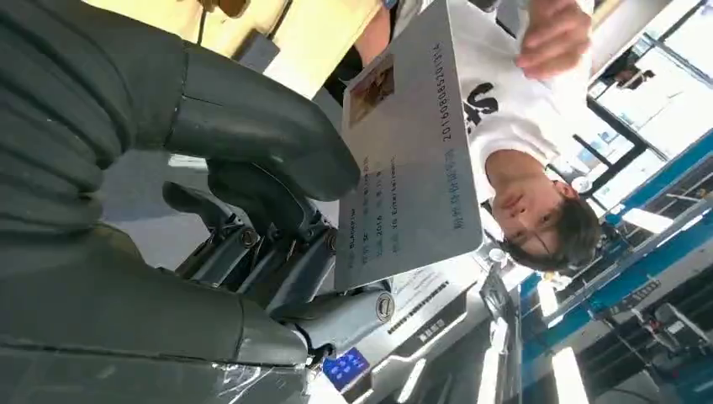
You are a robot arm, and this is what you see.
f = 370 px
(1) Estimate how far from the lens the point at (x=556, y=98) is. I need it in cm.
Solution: 78.8
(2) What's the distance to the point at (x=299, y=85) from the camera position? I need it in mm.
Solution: 605
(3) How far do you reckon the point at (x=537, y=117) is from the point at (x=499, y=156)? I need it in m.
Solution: 0.114
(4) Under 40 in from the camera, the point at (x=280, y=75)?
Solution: yes
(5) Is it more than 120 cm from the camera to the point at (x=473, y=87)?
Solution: no
